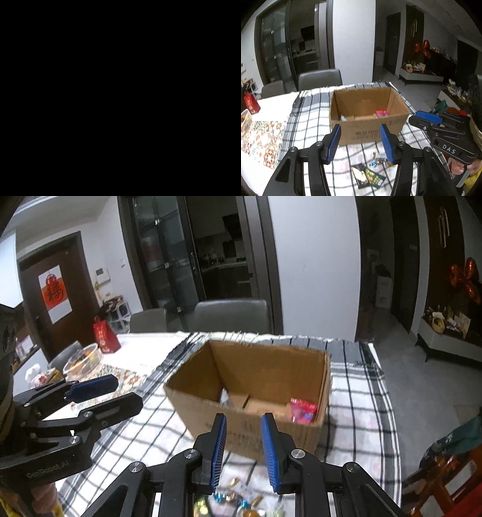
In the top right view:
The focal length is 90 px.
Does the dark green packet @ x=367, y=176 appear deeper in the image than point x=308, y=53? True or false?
false
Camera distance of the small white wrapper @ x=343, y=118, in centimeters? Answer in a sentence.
Relative to the camera, the small white wrapper @ x=343, y=118 sits at a depth of 38.4 centimeters.
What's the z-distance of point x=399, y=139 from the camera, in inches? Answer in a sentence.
The camera sees point x=399, y=139 at a depth of 13.1 inches.
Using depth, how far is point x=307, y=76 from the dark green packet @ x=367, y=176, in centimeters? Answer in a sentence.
The real-world distance between point x=307, y=76 and the dark green packet @ x=367, y=176 is approximately 74.7 centimeters.
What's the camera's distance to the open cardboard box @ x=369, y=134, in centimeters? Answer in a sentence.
The depth of the open cardboard box @ x=369, y=134 is 27.7 centimeters.
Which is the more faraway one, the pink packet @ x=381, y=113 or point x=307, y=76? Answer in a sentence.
Of the pink packet @ x=381, y=113 and point x=307, y=76, the camera is farther from point x=307, y=76.
